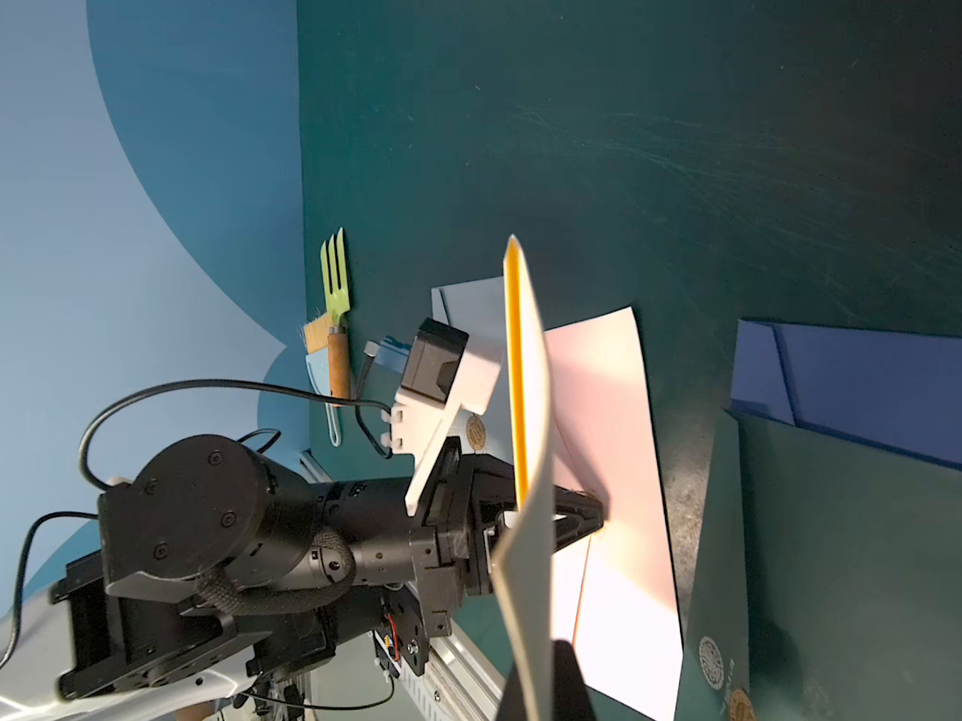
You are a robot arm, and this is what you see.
Suppose a hand presses on the camera-view left side of the pink envelope near 614,414 and shoves it sideways; will the pink envelope near 614,414 go toward the gripper or away from the gripper?
away from the gripper
To slide the dark green envelope near 881,592 toward the pink envelope near 614,414, which way do I push it, right or left, from the camera's view?
left
If y counts upward from the bottom of the image, does max(y of the dark green envelope near 881,592, y of the pink envelope near 614,414) equal the y of the dark green envelope near 881,592?
no
